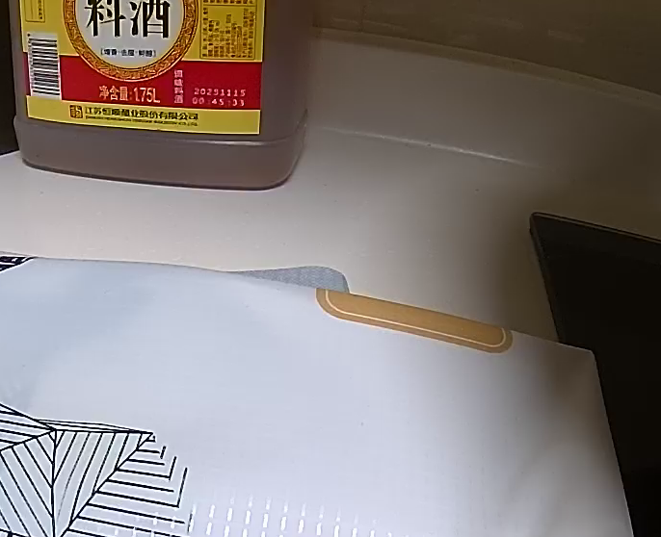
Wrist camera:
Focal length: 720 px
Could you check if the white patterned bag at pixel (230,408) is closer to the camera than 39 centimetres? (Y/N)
Y
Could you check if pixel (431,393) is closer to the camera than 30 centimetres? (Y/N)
Y
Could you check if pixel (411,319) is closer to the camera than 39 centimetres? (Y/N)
Y
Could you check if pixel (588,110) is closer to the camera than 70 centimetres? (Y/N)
Y
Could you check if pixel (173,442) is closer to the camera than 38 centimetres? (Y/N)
Y
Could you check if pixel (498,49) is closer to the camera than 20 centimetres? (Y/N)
N
